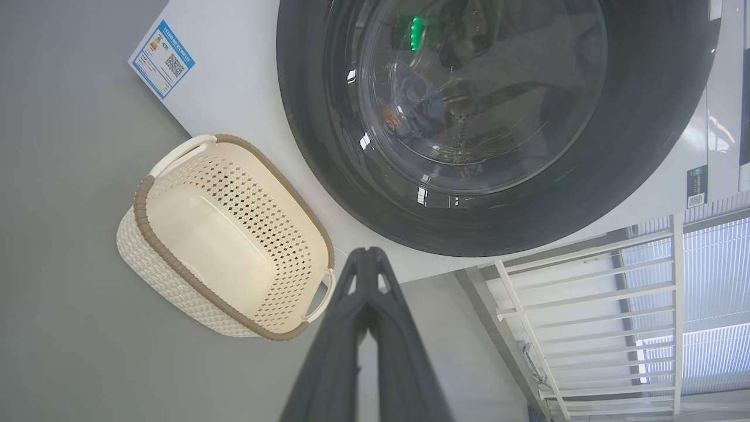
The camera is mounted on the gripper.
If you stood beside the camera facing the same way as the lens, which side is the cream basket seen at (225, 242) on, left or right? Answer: Left.
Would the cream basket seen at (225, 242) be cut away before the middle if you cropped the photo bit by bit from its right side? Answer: No.
